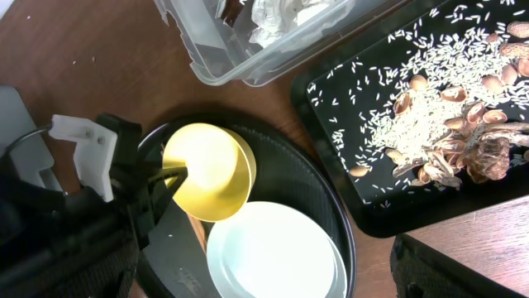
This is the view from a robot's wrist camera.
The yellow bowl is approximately 11 cm in width.
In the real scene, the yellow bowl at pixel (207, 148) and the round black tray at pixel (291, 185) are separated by 12 cm, point to point.
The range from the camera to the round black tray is 33 cm.
